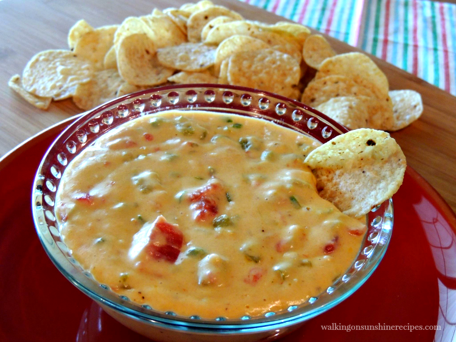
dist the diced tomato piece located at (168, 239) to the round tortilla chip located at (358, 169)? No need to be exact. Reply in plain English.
distance from the diced tomato piece located at (168, 239) to the round tortilla chip located at (358, 169) is roughly 0.09 metres
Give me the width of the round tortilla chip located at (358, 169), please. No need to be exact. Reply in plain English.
The real width of the round tortilla chip located at (358, 169) is roughly 0.04 metres.
